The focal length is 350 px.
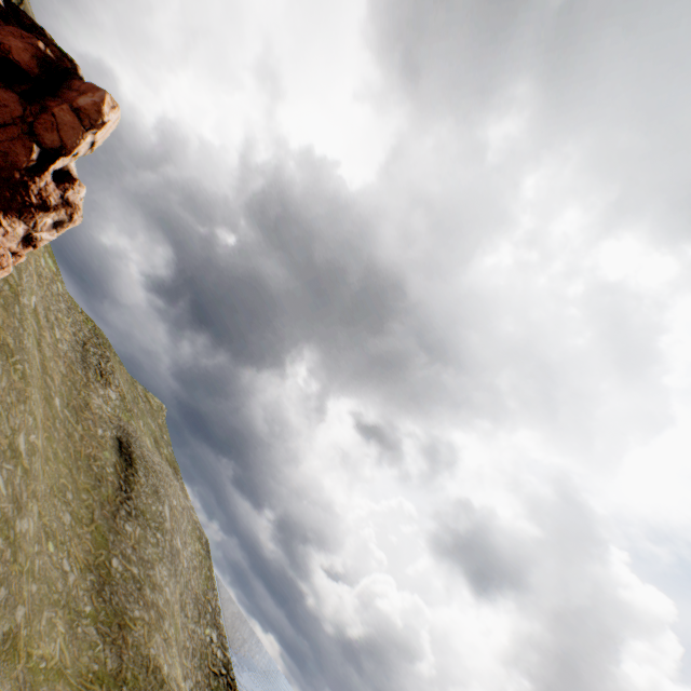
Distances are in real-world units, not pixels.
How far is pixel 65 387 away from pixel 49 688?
20.9 m

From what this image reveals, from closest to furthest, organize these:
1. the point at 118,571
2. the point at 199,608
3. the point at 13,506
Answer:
the point at 13,506, the point at 118,571, the point at 199,608

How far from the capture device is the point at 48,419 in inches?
909

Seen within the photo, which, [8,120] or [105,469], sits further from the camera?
[105,469]

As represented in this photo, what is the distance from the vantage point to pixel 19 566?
48.1 feet

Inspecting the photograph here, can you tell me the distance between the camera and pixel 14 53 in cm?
1680

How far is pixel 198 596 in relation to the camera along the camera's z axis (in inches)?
1534

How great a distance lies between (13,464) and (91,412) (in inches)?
713

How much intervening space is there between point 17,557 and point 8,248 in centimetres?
1457

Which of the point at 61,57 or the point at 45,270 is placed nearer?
the point at 61,57

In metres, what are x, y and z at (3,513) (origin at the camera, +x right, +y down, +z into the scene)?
(-13.96, 6.86, 14.11)

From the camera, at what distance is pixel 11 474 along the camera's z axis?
49.6 feet

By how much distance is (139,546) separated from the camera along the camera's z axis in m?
26.9

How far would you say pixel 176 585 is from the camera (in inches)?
1265

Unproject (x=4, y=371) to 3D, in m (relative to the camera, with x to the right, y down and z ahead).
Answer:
(-15.54, 1.21, 15.77)

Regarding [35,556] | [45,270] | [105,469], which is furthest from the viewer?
[45,270]

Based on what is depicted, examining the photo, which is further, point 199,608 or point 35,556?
point 199,608

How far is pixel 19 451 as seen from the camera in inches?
637

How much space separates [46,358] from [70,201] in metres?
12.6

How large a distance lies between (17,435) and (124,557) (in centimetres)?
1361

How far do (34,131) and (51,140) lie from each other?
0.70 meters

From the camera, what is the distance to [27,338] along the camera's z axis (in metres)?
18.7

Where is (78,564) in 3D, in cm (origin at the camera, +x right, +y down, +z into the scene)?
(-1575, 1288, 2036)
